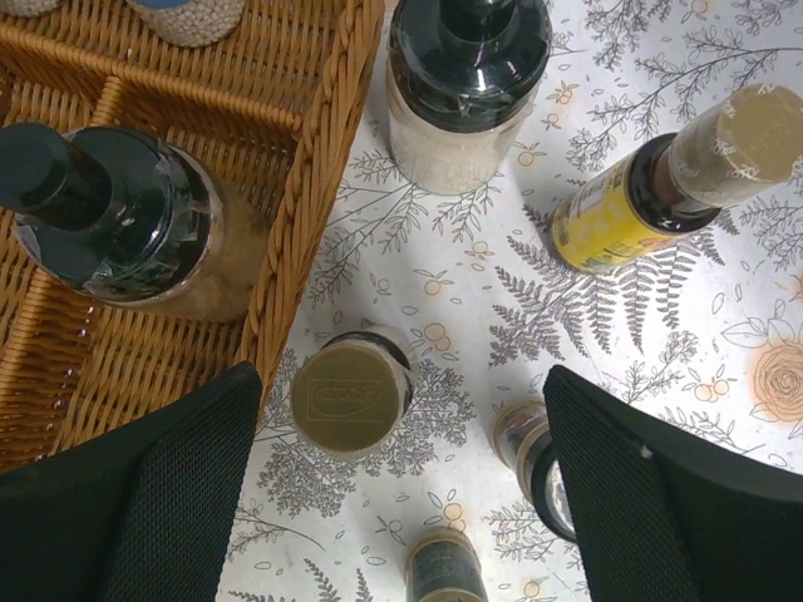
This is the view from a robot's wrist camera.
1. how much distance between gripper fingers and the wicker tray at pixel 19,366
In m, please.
Around 0.186 metres to the wicker tray.
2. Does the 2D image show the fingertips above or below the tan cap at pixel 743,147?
In the 2D image, the fingertips are below the tan cap at pixel 743,147.
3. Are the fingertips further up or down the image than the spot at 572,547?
The fingertips are further up in the image.
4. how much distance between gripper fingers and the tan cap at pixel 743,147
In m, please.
Around 0.111 metres to the tan cap at pixel 743,147.
